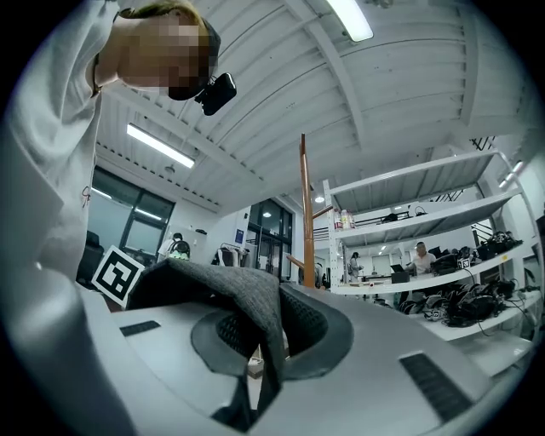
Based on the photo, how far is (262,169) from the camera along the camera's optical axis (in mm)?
2346

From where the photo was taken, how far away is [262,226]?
5.676 meters

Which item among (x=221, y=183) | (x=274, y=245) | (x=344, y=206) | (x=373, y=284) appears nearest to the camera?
(x=373, y=284)

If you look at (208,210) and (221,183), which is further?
(208,210)

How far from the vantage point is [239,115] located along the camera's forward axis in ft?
4.603

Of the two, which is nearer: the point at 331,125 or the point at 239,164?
the point at 331,125

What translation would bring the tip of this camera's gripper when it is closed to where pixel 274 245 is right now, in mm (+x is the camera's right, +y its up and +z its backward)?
(23, -1227, -6049)

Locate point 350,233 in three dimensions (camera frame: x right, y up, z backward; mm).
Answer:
(577, -109, -889)

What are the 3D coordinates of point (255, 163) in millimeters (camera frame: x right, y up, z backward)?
(-334, 1007, -2209)

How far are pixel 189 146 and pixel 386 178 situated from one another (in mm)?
2744

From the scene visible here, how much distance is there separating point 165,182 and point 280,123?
10.038 feet

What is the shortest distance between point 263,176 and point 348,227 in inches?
79.34

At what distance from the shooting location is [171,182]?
2.722 meters

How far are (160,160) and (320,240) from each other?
7.422m

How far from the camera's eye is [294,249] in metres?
7.047

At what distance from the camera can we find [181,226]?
286.0 cm

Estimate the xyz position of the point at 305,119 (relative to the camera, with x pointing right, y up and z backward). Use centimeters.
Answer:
(40.8, 131.6, -141.9)

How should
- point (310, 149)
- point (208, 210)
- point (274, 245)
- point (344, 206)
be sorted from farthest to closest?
point (274, 245) > point (208, 210) > point (310, 149) > point (344, 206)

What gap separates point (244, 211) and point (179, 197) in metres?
2.182

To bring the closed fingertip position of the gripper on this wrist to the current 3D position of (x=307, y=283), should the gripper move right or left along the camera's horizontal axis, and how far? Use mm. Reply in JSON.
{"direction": "right", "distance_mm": 103}

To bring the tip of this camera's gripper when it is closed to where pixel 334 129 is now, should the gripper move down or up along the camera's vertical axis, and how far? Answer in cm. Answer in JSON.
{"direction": "up", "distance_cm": 130.5}

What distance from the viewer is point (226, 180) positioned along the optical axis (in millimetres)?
2659

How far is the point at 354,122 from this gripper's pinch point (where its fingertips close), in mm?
1894

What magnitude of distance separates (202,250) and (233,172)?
200.8cm

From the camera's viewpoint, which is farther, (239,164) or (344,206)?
(239,164)

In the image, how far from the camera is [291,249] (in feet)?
23.364

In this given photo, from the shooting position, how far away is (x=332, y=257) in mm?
898
